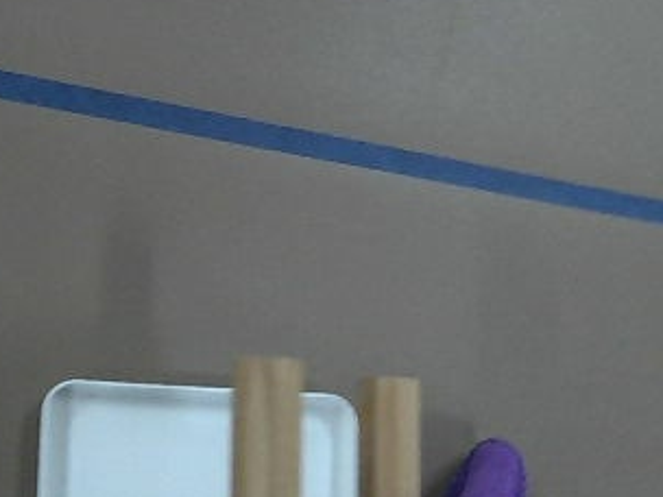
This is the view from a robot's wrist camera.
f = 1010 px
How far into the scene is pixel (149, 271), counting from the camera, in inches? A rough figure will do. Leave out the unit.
13
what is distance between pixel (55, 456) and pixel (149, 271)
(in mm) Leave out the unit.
70
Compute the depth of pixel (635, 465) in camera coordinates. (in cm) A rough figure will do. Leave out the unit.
40
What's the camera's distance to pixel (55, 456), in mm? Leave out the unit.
318
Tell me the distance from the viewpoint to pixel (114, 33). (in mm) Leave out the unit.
353
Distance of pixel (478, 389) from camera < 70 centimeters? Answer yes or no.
yes
